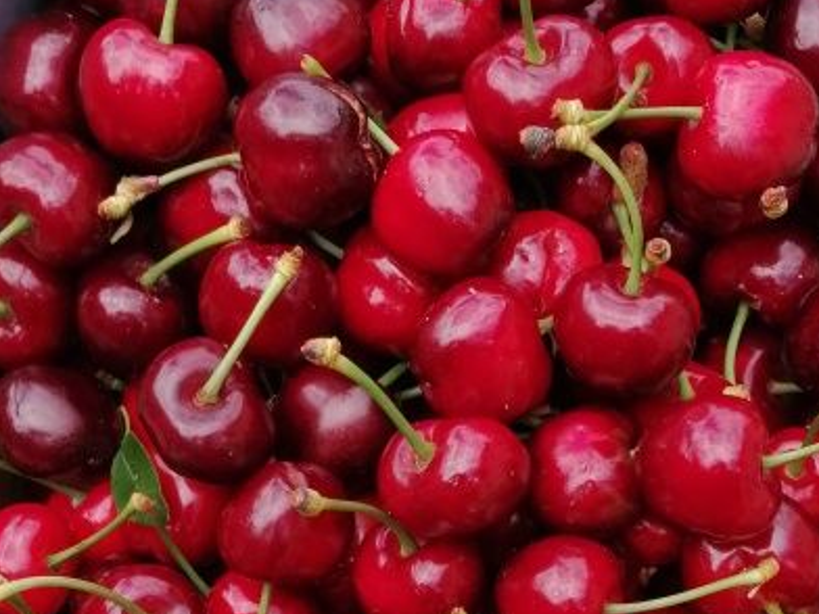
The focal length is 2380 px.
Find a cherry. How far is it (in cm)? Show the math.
Position in the image: (306, 151)
Edges: (274, 78), (335, 228)
Size in pixels = √((335 - 274)² + (228 - 78)²) = 162 px
Real size ≈ 2.8 cm
Distance from the camera = focal length × real size / size in pixels = 2380 × 2.8 / 162 = 41.1 cm
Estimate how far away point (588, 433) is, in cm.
40.8
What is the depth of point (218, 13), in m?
0.431
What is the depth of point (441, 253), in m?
0.409
